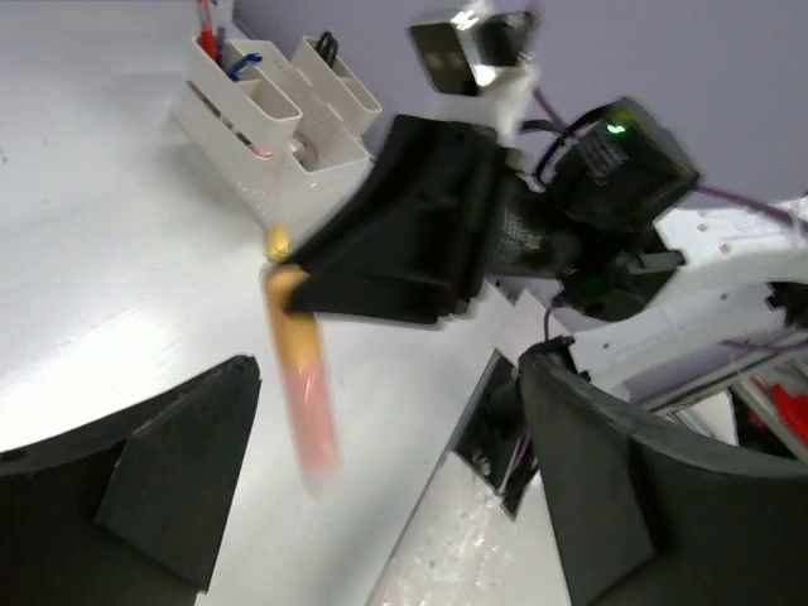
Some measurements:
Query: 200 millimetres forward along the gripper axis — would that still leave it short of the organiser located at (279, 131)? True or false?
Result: True.
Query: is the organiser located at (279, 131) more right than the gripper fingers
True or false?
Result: False.
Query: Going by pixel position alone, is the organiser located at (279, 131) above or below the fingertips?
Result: Above.
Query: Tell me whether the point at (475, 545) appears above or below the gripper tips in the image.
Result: Below.
